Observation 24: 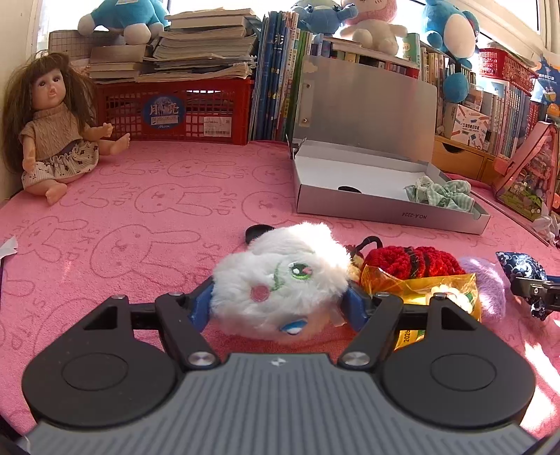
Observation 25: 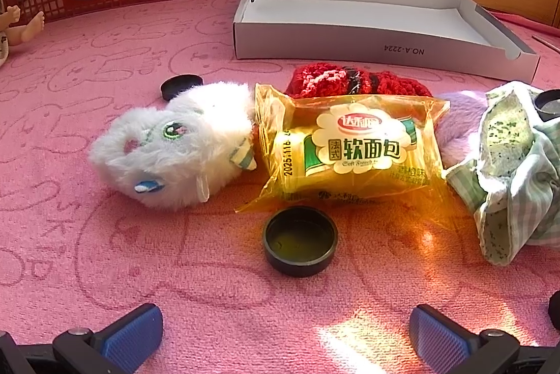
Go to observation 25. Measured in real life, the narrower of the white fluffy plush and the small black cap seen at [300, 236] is the small black cap.
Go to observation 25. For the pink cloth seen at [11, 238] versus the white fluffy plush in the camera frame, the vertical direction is down.
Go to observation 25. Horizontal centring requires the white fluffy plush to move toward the right.
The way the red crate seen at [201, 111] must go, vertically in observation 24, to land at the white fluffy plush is down.
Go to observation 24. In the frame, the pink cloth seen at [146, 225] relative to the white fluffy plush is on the left.
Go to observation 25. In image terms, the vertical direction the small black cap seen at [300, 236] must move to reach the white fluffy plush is up.
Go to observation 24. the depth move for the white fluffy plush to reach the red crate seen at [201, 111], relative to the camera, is farther
